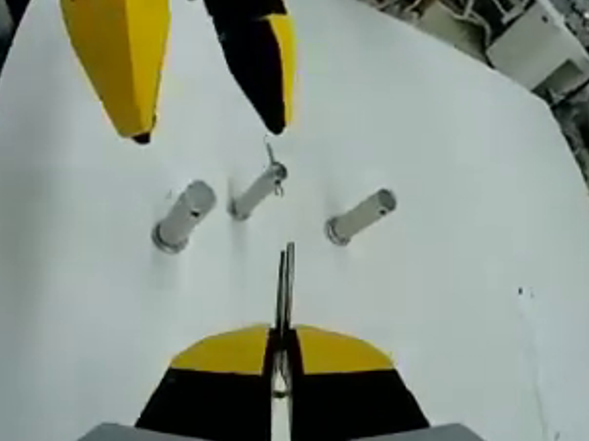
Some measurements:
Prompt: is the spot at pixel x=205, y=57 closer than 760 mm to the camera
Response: yes

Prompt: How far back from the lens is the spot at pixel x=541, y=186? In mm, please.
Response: about 669 mm

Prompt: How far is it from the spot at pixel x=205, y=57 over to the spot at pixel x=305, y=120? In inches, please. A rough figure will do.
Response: about 5 in

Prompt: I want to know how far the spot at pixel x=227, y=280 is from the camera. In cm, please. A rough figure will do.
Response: about 29 cm

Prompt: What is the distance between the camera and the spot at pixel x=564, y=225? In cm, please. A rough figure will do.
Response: about 67 cm

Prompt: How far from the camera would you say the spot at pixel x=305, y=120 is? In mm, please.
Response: about 396 mm

